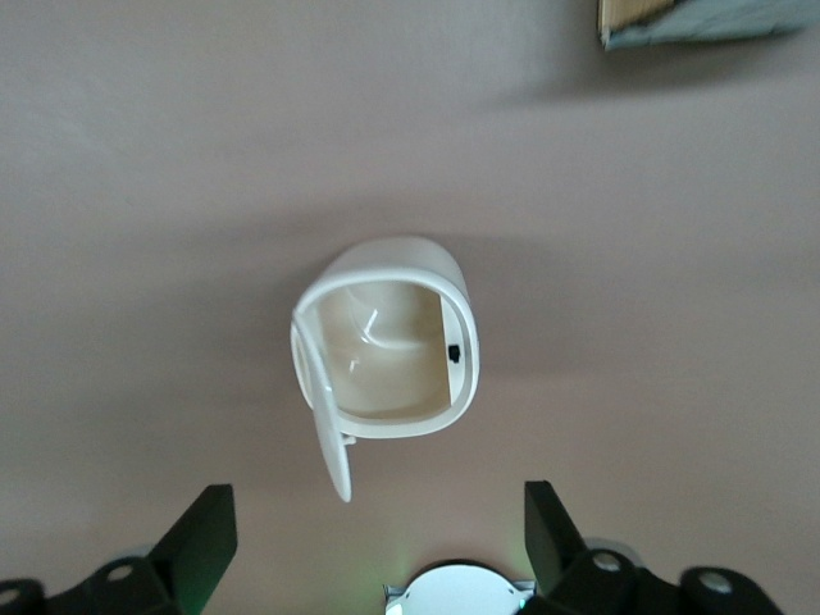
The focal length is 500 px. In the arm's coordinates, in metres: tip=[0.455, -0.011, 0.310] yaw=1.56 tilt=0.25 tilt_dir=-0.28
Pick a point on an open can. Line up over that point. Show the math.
Open can: pixel (385, 352)
Spot straight below the gripper: (425, 260)
Gap right in the picture ≈ -0.045 m
Gap up in the picture ≈ -0.112 m
Picture right, in the arm's axes = (cos(yaw), sin(yaw)) = (cos(1.56), sin(1.56)) = (0.011, 1.000)
Picture up, in the arm's axes = (-sin(yaw), cos(yaw)) = (-1.000, 0.011)
Move = gap right × picture right + gap up × picture up = -0.045 × (0.011, 1.000) + (-0.112) × (-1.000, 0.011) = (0.112, -0.046) m
New position = tip + move = (0.455, -0.011) + (0.112, -0.046) = (0.567, -0.057) m
Length of the move = √(0.112² + (-0.046)²) = 0.121 m
Lined up before the move (within 0.02 m)? 0.121 ≥ 0.02, so no
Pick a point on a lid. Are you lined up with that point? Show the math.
Lid: pixel (328, 437)
Spot straight below the gripper: (425, 260)
Gap right in the picture ≈ -0.060 m
Gap up in the picture ≈ -0.093 m
Picture right, in the arm's axes = (cos(yaw), sin(yaw)) = (cos(1.56), sin(1.56)) = (0.011, 1.000)
Picture up, in the arm's axes = (-sin(yaw), cos(yaw)) = (-1.000, 0.011)
Move = gap right × picture right + gap up × picture up = -0.060 × (0.011, 1.000) + (-0.093) × (-1.000, 0.011) = (0.092, -0.061) m
New position = tip + move = (0.455, -0.011) + (0.092, -0.061) = (0.547, -0.072) m
Length of the move = √(0.092² + (-0.061)²) = 0.110 m
Lined up (within 0.02 m)? 0.110 ≥ 0.02, so no
